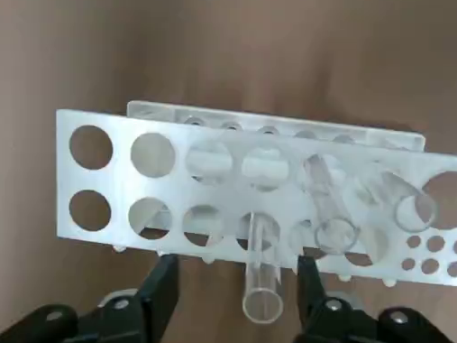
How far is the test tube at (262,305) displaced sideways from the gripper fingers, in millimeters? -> right 11
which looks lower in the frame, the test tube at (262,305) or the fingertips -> the test tube at (262,305)
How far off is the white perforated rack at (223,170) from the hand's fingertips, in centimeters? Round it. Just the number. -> 5
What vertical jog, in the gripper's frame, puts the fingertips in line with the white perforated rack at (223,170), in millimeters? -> up 42
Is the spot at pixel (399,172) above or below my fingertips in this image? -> above
